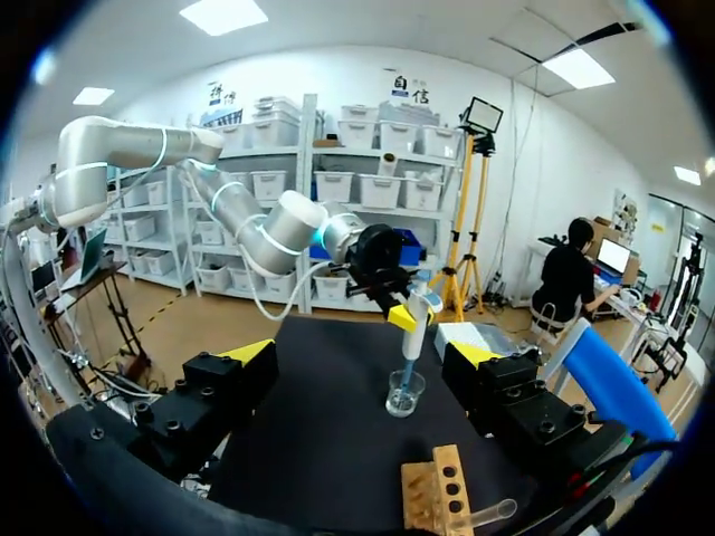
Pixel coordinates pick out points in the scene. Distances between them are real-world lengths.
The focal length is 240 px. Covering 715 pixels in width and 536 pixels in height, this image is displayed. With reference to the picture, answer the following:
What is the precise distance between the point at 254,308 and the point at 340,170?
147.3 centimetres

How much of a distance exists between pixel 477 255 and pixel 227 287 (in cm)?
257.1

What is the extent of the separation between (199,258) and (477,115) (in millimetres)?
2774

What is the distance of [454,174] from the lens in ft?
6.31

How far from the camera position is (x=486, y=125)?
1.28m

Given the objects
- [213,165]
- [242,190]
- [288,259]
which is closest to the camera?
[288,259]

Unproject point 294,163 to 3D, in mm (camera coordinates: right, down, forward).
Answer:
(-631, -904, 2002)

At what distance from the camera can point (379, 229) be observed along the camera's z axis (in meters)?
0.34

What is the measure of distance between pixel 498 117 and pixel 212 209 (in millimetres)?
1767

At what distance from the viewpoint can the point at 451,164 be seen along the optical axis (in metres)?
1.56

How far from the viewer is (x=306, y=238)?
1.426ft

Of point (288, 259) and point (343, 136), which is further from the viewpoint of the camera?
point (343, 136)

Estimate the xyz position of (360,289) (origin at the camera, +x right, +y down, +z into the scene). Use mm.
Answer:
(-3, 45, 364)

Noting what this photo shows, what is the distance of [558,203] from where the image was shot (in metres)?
2.10

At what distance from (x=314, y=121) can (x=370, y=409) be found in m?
1.73

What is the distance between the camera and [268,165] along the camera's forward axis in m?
2.00

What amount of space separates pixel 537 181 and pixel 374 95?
202.1 cm

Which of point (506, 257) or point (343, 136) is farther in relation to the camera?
point (506, 257)

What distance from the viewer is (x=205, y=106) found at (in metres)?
1.78

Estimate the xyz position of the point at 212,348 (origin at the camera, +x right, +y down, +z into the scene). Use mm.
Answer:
(-1098, 649, 1393)

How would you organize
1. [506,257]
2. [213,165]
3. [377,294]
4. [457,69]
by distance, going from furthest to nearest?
[506,257], [457,69], [213,165], [377,294]

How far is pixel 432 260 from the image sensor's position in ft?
6.21

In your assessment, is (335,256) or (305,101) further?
(305,101)
